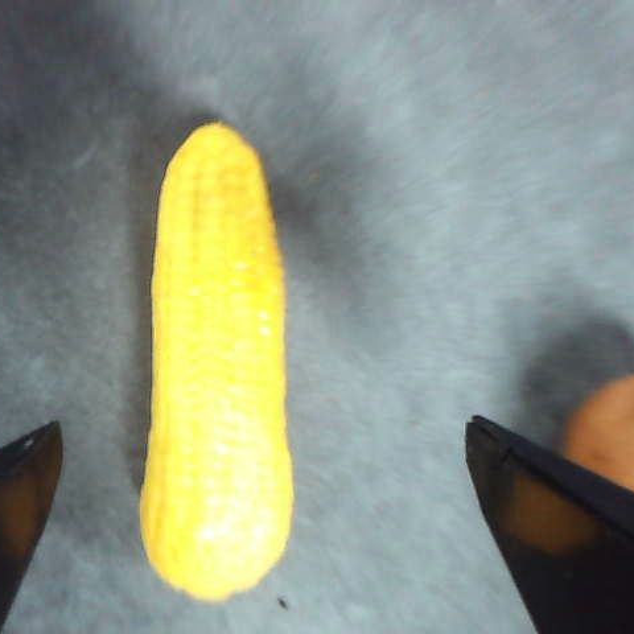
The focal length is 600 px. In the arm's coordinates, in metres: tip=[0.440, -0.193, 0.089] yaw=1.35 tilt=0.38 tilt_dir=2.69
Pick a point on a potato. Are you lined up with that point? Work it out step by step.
Potato: at (632, 428)
Spot straight below the gripper: (254, 413)
Offset right in the picture ≈ 0.112 m
Offset up in the picture ≈ -0.007 m
Picture right, in the arm's axes = (cos(yaw), sin(yaw)) = (cos(1.35), sin(1.35)) = (0.219, 0.976)
Picture up, in the arm's axes = (-sin(yaw), cos(yaw)) = (-0.976, 0.219)
Move = offset right * picture right + offset up * picture up = 0.112 * (0.219, 0.976) + (-0.007) * (-0.976, 0.219) = (0.031, 0.108) m
Target = tip + move = (0.440, -0.193) + (0.031, 0.108) = (0.471, -0.085) m
Distance to move = sqrt(0.031^2 + 0.108^2) = 0.112 m
Lined up (within 0.02 m)? 0.112 >= 0.02, so no
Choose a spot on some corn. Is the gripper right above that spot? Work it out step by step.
Corn: at (217, 363)
Spot straight below the gripper: (254, 413)
Offset right in the picture ≈ -0.010 m
Offset up in the picture ≈ 0.014 m
Picture right, in the arm's axes = (cos(yaw), sin(yaw)) = (cos(1.35), sin(1.35)) = (0.219, 0.976)
Picture up, in the arm's axes = (-sin(yaw), cos(yaw)) = (-0.976, 0.219)
Move = offset right * picture right + offset up * picture up = -0.010 * (0.219, 0.976) + 0.014 * (-0.976, 0.219) = (-0.016, -0.007) m
Target = tip + move = (0.440, -0.193) + (-0.016, -0.007) = (0.424, -0.200) m
Distance to move = sqrt((-0.016)^2 + (-0.007)^2) = 0.017 m
Lined up (within 0.02 m)? 0.017 < 0.02, so yes
